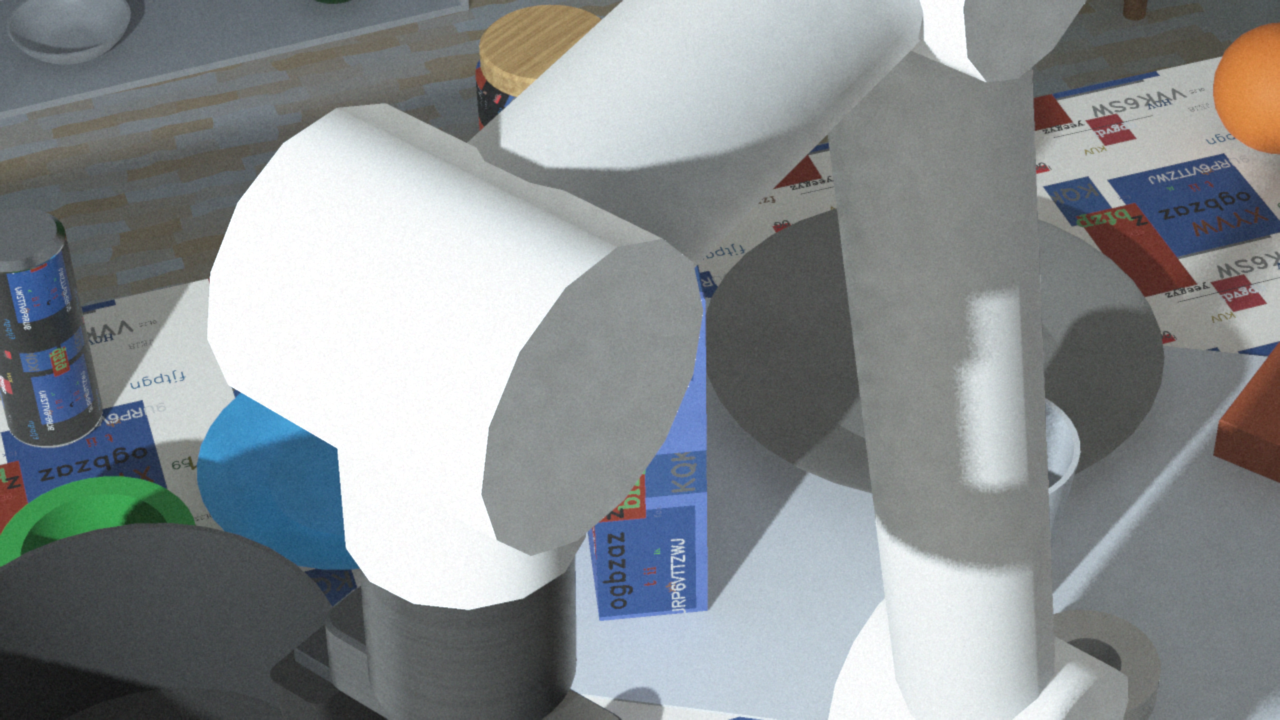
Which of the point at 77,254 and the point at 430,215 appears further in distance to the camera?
the point at 77,254

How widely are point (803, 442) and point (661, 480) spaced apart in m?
0.160

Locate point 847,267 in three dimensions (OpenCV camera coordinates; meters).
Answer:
(0.070, -0.031, 0.895)

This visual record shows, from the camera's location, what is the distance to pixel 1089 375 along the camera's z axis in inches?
58.34

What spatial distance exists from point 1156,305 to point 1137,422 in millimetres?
129

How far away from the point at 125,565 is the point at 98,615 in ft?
0.111

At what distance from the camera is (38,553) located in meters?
1.249

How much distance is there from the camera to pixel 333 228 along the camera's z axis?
0.656 metres

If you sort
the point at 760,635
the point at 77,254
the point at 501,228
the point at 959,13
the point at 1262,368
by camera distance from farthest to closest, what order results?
1. the point at 77,254
2. the point at 1262,368
3. the point at 760,635
4. the point at 959,13
5. the point at 501,228

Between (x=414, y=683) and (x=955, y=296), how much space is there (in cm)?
24.3

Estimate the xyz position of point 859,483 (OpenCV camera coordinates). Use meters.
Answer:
(0.117, 0.066, 1.406)

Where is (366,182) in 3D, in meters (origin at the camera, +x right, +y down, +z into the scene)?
(-0.068, -0.044, 0.660)

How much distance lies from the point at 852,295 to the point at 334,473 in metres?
0.596

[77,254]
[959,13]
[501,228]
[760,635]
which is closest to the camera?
[501,228]

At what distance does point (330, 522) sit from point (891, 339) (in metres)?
0.585

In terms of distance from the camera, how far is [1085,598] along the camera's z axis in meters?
1.366

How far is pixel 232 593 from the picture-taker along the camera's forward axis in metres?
1.279

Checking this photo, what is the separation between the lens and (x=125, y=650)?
4.296ft

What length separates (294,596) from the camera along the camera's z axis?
4.102 feet

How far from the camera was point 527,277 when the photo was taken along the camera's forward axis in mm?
632

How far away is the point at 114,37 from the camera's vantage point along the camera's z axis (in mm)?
3166

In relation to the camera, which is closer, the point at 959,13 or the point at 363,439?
the point at 363,439
